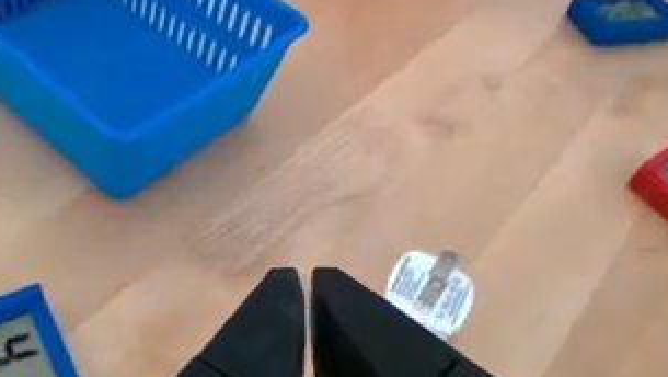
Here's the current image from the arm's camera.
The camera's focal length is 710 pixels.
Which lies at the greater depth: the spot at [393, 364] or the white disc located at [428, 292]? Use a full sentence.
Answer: Of the pair the spot at [393, 364] and the white disc located at [428, 292], the one farther out is the white disc located at [428, 292].
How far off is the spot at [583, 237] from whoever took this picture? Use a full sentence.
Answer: The spot at [583, 237] appears at a camera distance of 0.345 m.
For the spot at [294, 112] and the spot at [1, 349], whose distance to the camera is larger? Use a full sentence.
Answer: Given the spot at [294, 112] and the spot at [1, 349], the farther one from the lens is the spot at [294, 112].
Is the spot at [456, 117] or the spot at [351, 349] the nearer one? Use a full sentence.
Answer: The spot at [456, 117] and the spot at [351, 349] differ in depth, and the closer of them is the spot at [351, 349].
